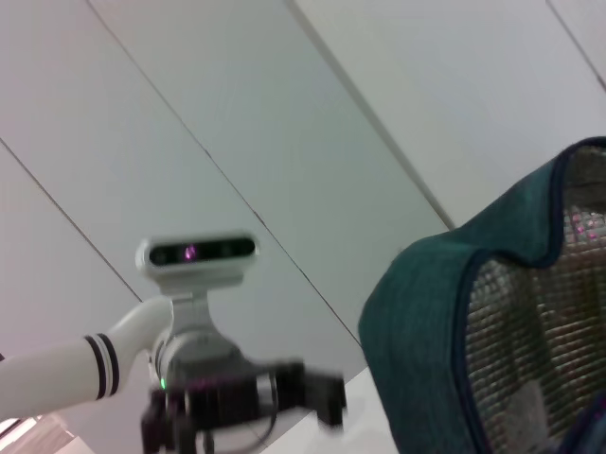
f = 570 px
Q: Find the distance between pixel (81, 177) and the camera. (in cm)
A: Maybe 136.0 centimeters.
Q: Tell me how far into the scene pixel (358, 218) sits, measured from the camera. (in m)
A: It's 1.375 meters away.
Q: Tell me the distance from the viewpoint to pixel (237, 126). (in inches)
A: Its depth is about 53.2 inches.
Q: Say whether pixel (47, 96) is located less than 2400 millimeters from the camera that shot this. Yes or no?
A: Yes
